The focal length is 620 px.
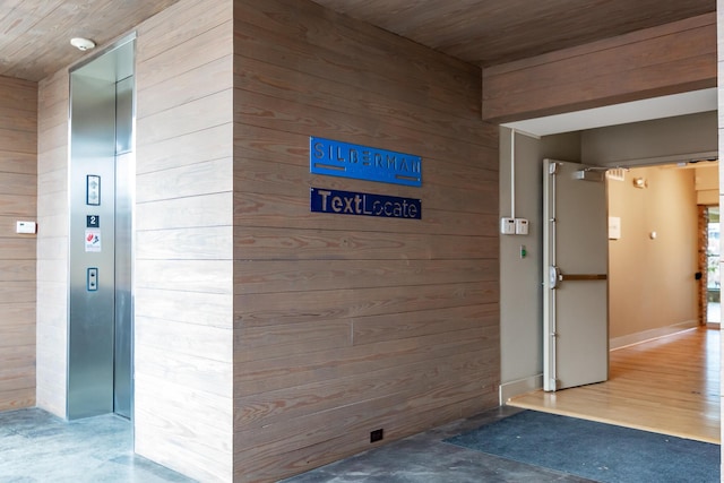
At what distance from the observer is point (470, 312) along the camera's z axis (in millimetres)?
4848

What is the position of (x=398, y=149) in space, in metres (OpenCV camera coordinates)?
(0.25, -0.63, 4.27)

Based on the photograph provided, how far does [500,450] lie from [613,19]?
9.31ft

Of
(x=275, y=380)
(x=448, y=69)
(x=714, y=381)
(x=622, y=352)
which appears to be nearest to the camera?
(x=275, y=380)

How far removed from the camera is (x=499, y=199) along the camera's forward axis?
5.20 m

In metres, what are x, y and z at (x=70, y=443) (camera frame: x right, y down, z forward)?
(-1.95, 1.36, 4.18)

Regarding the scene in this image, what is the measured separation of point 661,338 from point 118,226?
7.64 metres

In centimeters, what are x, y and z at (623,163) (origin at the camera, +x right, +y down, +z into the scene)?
(258, -77, 616)

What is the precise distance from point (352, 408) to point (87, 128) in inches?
120

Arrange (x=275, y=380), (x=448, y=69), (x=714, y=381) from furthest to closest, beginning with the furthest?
(x=714, y=381)
(x=448, y=69)
(x=275, y=380)

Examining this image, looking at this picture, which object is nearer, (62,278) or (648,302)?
(62,278)

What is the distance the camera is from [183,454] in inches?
141

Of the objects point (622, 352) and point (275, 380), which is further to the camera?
point (622, 352)

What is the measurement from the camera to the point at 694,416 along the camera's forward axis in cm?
471

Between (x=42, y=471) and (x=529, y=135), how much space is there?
14.7ft

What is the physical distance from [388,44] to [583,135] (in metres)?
3.03

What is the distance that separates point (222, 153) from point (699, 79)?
2993mm

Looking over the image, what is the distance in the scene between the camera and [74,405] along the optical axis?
4812 mm

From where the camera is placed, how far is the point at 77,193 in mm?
4875

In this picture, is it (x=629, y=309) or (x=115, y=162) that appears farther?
(x=629, y=309)

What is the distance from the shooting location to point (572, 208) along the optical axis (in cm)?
583

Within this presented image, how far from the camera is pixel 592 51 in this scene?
14.5 ft

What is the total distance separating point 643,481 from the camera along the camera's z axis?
11.3 ft
